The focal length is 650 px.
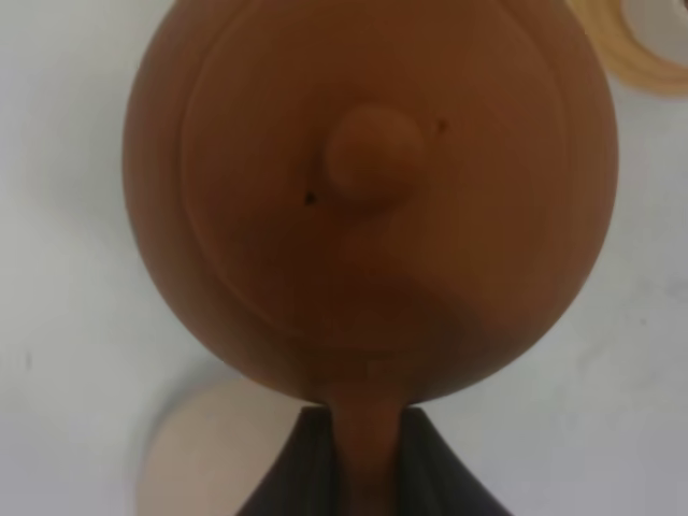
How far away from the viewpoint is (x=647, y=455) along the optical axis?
0.243m

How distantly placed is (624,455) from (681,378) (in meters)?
0.035

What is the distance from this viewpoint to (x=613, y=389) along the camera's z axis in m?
0.239

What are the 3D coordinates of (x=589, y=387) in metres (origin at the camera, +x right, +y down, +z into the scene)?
(0.090, 0.048, 0.240)

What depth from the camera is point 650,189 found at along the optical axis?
8.64 inches

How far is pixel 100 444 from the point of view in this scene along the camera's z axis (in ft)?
0.832

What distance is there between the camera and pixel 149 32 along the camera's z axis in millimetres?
224

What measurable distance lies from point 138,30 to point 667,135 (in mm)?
179

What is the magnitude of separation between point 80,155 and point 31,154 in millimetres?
17

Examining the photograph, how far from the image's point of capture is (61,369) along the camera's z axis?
0.248 meters

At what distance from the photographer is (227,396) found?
0.245 metres

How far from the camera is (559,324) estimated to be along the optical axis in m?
0.235

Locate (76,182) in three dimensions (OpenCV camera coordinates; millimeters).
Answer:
(-94, -26, 234)

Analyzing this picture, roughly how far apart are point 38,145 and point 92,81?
30 mm

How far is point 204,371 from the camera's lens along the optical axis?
0.245m

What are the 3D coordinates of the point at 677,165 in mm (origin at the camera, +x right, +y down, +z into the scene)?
(110, -29, 216)

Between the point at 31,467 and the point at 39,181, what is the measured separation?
0.376 feet

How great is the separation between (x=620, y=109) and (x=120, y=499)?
234mm
